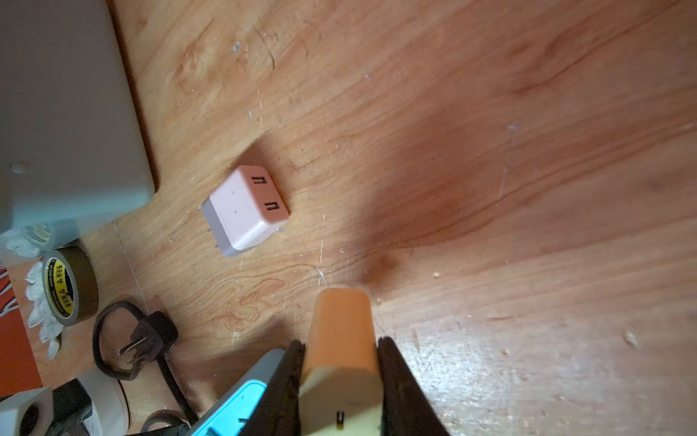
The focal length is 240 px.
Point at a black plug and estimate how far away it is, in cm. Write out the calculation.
Position in the image: (153, 336)
Endpoints: (134, 329), (166, 352)
Apparent span = √((166 − 134)² + (352 − 329)²) = 39 px
Actual span ≈ 3.8 cm
Distance from the camera = focal length × actual span ÷ apparent span = 240 × 3.8 ÷ 39 = 23.4 cm
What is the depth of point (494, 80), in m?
0.106
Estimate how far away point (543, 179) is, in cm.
10.2
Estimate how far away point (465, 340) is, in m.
0.124
